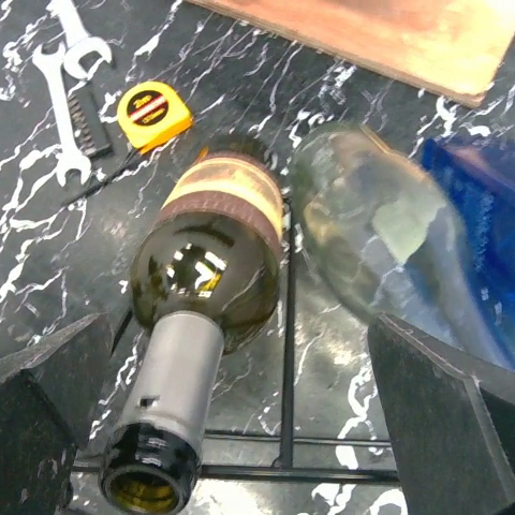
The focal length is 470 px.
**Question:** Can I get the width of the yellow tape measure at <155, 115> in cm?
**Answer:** 5.9 centimetres

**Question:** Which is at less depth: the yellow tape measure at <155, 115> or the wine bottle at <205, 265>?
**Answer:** the wine bottle

